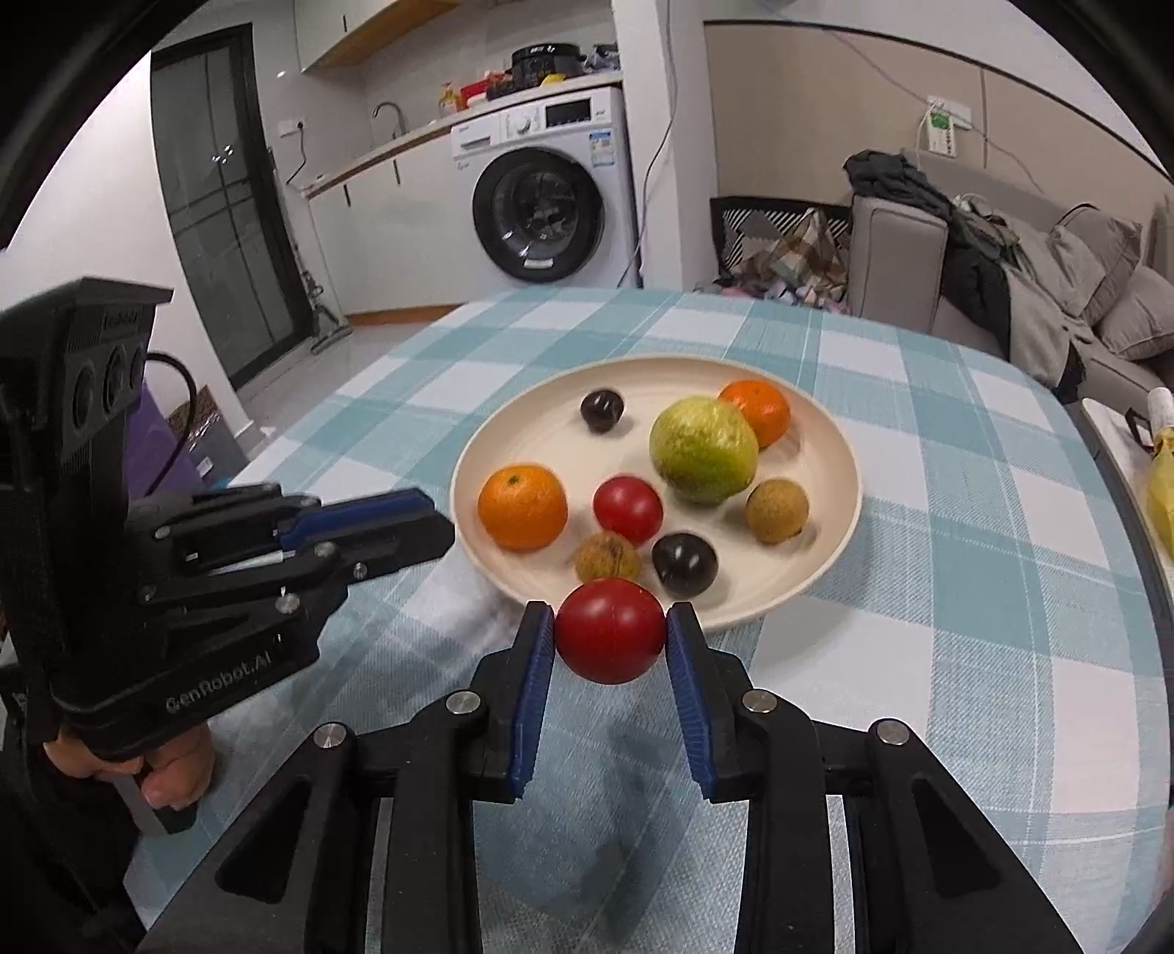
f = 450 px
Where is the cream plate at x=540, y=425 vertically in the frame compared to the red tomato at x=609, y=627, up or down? Up
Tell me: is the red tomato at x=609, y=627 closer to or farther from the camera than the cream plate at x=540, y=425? Closer
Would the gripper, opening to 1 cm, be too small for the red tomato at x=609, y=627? Yes
